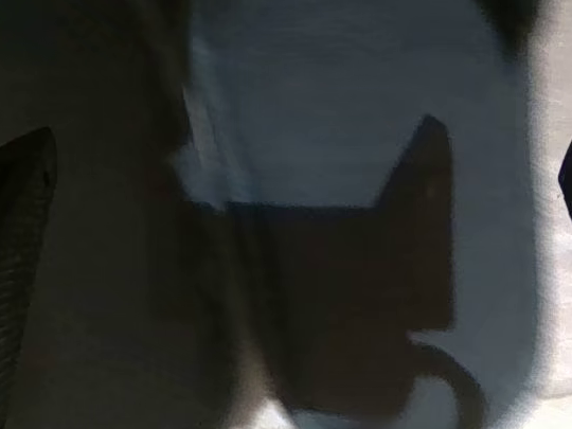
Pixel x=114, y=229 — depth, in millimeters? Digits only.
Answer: 167
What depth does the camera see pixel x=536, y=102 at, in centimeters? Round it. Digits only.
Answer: 18
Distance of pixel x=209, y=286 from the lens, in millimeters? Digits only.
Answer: 172
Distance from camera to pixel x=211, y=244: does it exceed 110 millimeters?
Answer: Yes
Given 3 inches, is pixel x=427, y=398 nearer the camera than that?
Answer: No
